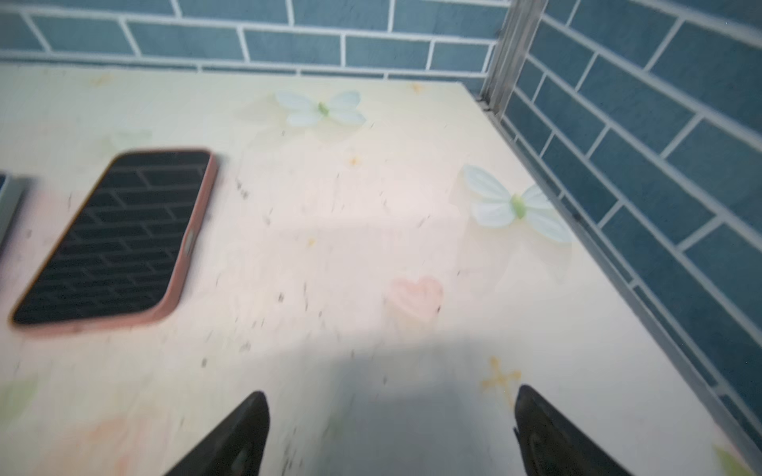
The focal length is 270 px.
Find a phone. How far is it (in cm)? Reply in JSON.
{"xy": [109, 280], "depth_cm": 15.7}
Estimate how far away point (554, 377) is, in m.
0.161
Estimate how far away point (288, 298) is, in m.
0.172
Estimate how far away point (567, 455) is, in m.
0.066
